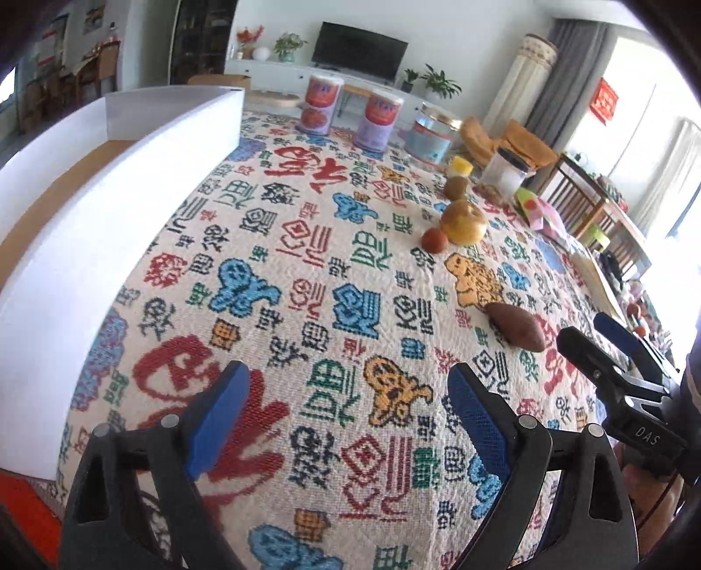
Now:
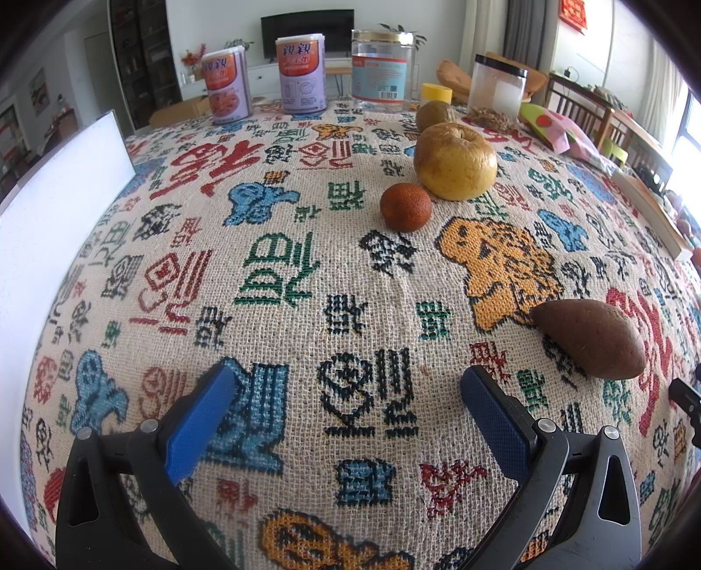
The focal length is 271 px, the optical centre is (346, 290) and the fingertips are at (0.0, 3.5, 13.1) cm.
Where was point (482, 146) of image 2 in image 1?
[481, 219]
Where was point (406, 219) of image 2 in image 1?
[433, 247]
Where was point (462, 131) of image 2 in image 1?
[472, 208]
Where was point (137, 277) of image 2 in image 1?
[275, 225]
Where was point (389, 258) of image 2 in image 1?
[423, 263]
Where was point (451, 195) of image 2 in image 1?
[456, 241]
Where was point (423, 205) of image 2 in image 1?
[444, 243]
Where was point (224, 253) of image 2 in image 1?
[339, 233]
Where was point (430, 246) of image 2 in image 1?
[442, 263]
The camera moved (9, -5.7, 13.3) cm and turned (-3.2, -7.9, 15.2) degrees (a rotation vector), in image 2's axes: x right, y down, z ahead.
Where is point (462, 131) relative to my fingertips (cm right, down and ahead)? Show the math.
Same point in image 1: (472, 208)
Lens distortion: too large to triangulate
Depth by eye: about 16.2 cm
Right of the camera: about 8.6 cm
Down from the camera: about -11.7 cm
From the fingertips = (right, down, depth) - fingertips = (8.6, -11.7, 16.2) - (0.0, 3.5, 13.1) = (8.6, -15.2, 3.1) cm
Would closing now pinch that exact spot? no
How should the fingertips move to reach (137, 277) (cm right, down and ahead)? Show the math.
Same point in image 1: (275, 225)
Lens distortion: too large to triangulate
Depth by eye: about 14.7 cm
Right of the camera: about -14.5 cm
Down from the camera: about -0.9 cm
From the fingertips = (right, down, depth) - fingertips = (-14.5, -0.9, 14.7) - (0.0, 3.5, 13.1) = (-14.5, -4.4, 1.6) cm
Would closing now pinch that exact spot? no
